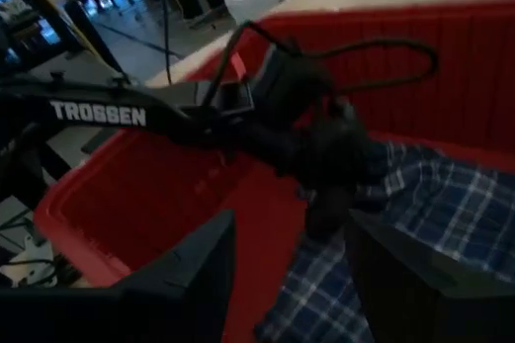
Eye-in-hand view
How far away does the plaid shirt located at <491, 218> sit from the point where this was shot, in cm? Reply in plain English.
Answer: 34.7 centimetres or so.
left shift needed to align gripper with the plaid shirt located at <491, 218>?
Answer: no
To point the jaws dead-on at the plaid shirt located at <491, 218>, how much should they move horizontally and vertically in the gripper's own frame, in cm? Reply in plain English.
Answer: Move 24.2 centimetres to the right and 12.0 centimetres down.
